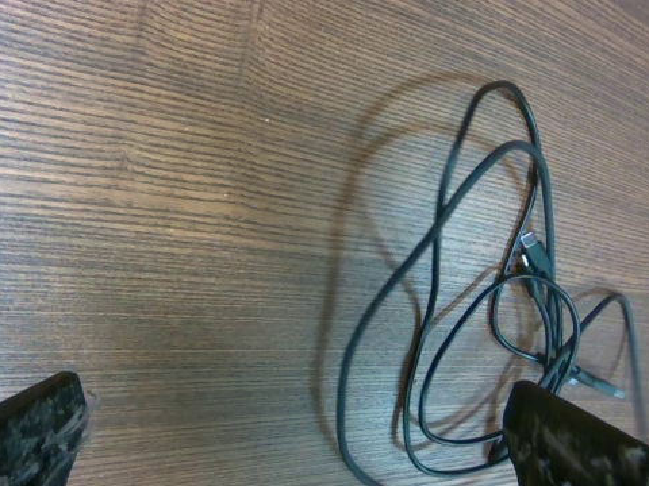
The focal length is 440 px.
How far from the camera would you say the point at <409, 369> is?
I'd say 0.23 metres.
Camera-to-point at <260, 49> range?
Approximately 0.16 metres.
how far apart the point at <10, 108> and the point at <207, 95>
I'd say 0.06 metres.
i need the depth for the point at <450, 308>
Its depth is about 0.24 metres.
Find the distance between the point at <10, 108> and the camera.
About 0.13 metres from the camera.
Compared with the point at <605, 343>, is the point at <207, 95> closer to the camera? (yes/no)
Yes.
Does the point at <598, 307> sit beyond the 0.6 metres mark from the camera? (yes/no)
No.
